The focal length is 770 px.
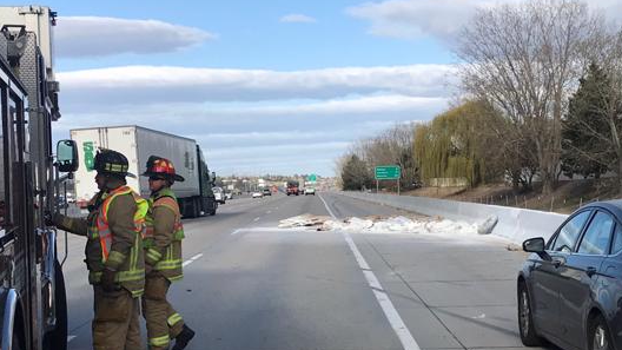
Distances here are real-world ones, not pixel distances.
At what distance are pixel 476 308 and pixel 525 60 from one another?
35.4 m

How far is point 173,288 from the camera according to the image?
42.6 feet

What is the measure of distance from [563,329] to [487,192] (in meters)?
54.4

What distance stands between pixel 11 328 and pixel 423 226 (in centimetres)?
2489

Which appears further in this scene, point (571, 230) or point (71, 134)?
point (71, 134)

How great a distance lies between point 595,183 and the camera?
4419 cm

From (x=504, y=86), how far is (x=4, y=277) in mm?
42373

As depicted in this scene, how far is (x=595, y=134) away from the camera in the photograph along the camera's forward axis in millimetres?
40756

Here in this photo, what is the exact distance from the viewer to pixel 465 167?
201ft

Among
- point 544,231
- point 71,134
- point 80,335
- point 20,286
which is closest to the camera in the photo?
point 20,286

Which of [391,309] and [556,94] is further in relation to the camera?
[556,94]

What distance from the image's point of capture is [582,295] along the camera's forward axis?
6.22 metres

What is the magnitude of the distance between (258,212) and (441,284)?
35954 millimetres

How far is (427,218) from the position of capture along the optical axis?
37530 millimetres

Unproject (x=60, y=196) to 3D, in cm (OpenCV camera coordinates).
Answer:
(-255, 22, 784)

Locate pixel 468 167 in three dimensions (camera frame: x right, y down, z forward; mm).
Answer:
(12406, -555, 60977)

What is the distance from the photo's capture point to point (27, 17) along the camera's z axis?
27.2 feet

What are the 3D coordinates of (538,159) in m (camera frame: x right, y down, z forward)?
(13.26, -0.89, 45.02)

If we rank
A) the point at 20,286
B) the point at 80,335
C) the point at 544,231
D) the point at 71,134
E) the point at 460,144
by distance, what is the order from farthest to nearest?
the point at 460,144
the point at 71,134
the point at 544,231
the point at 80,335
the point at 20,286

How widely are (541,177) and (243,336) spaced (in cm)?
4191

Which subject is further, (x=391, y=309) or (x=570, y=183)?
(x=570, y=183)

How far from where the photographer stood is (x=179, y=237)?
7748mm

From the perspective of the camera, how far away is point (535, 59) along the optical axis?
43.5m
